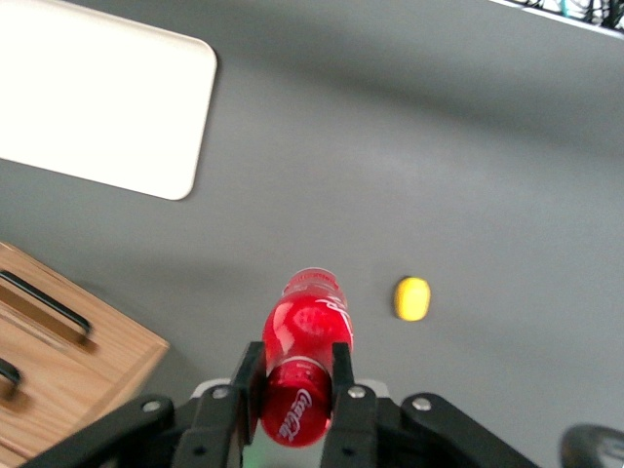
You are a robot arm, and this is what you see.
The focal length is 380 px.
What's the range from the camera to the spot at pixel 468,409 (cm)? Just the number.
73.2

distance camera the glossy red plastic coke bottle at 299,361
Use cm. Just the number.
13.9

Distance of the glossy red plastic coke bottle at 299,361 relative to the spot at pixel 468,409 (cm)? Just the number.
73.0

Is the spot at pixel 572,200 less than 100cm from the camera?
yes

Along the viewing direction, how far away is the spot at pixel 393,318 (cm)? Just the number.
69.5

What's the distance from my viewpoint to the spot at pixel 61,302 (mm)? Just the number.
603

